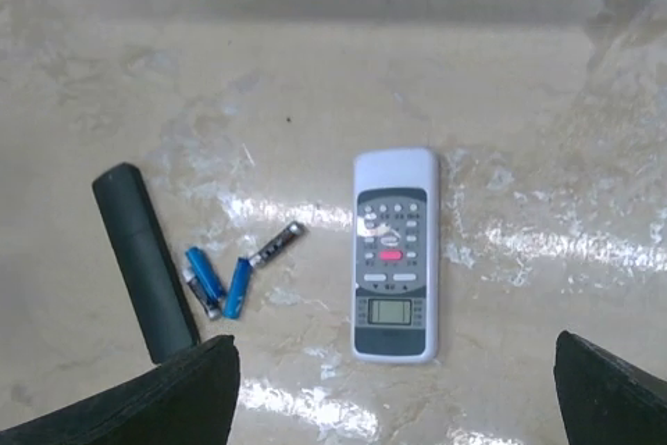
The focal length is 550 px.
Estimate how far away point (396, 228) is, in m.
0.334
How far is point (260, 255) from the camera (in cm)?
36.9
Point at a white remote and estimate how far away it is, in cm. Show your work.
Pixel: (396, 180)
Edge pixels: (394, 362), (397, 149)
Size in pixels = sqrt((397 - 394)^2 + (362 - 149)^2) = 213 px
Physical size ≈ 13.0 cm
Distance from the camera = focal length * physical size / size in pixels = 550 * 13.0 / 213 = 33.6 cm
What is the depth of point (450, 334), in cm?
33.9
